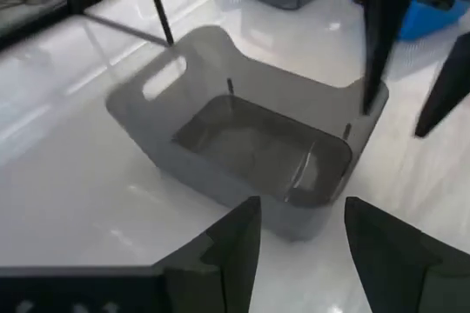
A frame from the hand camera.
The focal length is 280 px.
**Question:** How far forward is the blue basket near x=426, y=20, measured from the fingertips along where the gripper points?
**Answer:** 34.0 cm in the pointing direction.

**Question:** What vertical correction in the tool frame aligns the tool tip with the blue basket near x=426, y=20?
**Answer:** 10.5 cm up.

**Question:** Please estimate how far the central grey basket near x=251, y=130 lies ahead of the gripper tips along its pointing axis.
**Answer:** Close to 20.5 cm.

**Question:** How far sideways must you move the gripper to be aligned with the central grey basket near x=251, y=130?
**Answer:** 4.0 cm to the left.

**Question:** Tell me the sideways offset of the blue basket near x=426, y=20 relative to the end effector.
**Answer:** That's 19.6 cm to the right.

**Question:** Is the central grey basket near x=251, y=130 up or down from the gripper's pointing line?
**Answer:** Go down.

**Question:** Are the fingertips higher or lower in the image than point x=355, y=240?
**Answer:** The fingertips are higher in the image.

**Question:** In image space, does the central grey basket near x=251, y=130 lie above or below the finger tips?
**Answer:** The central grey basket near x=251, y=130 appears above the finger tips in the photo.

